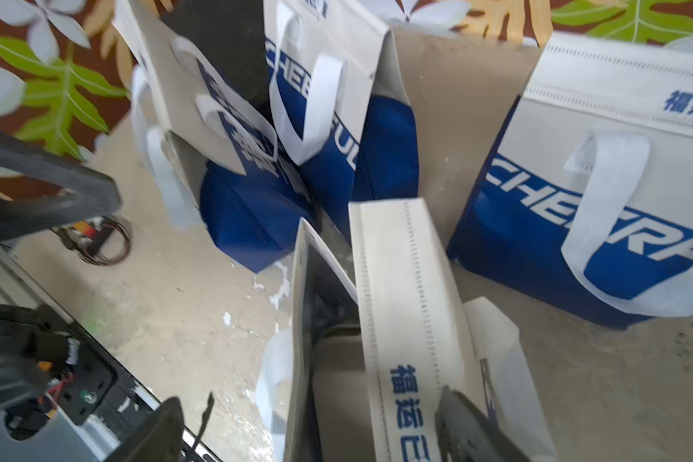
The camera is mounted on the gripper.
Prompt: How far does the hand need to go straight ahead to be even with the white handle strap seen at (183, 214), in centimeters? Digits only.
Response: 22.6

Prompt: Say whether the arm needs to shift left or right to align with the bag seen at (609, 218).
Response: right

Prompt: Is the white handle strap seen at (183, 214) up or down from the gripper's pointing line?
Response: down

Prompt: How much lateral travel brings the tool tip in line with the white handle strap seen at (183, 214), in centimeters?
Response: left: 13.3

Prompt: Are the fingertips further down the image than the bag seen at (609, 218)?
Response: yes

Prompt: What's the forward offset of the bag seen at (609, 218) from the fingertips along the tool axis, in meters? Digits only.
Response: 0.133

